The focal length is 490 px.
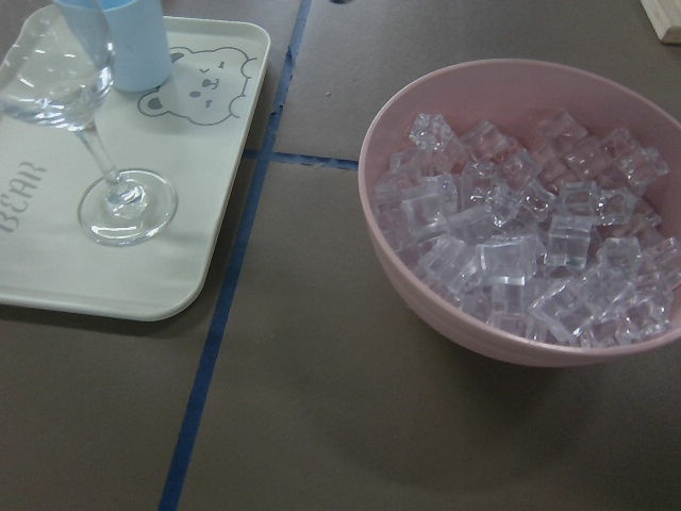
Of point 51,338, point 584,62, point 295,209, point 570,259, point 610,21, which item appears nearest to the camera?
point 570,259

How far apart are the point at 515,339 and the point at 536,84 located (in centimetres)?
19.0

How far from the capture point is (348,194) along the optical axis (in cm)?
37.9

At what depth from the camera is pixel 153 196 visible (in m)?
0.371

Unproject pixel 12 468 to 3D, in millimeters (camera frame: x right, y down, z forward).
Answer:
(-183, 117, 274)

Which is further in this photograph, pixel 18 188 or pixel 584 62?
pixel 584 62

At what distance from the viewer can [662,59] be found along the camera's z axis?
473mm

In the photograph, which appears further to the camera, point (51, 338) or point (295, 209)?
point (295, 209)

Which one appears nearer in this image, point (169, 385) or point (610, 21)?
point (169, 385)

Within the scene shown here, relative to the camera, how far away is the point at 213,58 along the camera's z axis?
45.8 cm

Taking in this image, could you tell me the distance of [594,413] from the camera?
11.63 inches

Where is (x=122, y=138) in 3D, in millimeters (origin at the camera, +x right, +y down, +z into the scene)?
(-178, -97, 403)

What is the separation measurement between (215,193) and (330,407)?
18.3 centimetres

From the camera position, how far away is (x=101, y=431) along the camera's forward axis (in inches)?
11.23

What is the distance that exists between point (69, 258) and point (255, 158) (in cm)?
15.4

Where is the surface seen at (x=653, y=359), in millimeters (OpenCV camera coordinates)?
(199, 64, 314)

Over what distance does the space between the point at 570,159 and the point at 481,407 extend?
0.170 meters

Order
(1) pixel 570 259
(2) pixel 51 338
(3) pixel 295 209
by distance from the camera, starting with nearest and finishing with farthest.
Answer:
(1) pixel 570 259
(2) pixel 51 338
(3) pixel 295 209

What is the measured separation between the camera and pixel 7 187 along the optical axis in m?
0.375

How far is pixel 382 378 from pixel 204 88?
0.973 feet

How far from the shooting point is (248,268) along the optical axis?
344 millimetres

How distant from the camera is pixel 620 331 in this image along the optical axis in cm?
24.4

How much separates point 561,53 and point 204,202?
0.364 m
